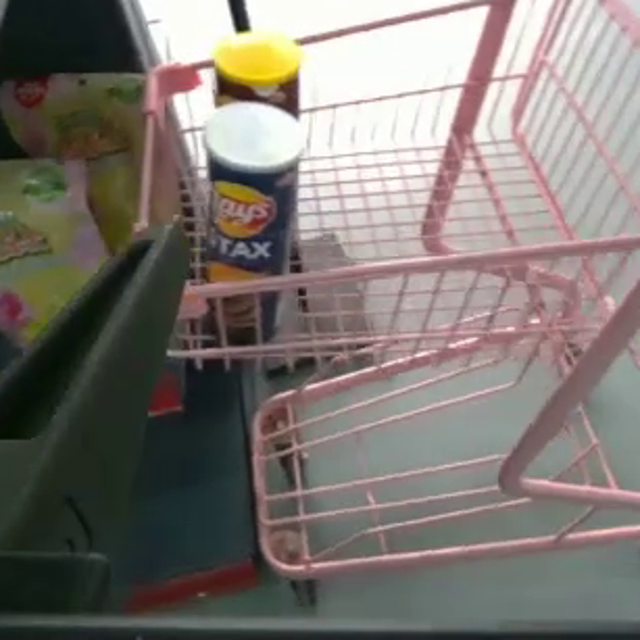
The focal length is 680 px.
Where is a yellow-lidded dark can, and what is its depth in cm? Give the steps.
Position in the image: (257, 57)
Opposite edges: (214, 71), (298, 74)
Size in the image = sqrt((298 - 214)^2 + (74 - 71)^2) = 84 px
True size ≈ 6.1 cm
Depth = focal length * true size / size in the image = 680 * 6.1 / 84 = 49.4 cm
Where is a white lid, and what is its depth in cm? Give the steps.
Position in the image: (253, 130)
Opposite edges: (205, 137), (303, 137)
Size in the image = 303 - 205 = 98 px
True size ≈ 6.3 cm
Depth = focal length * true size / size in the image = 680 * 6.3 / 98 = 43.7 cm
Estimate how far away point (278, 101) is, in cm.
51.6
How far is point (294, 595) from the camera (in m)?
1.014
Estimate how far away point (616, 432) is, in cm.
127.8
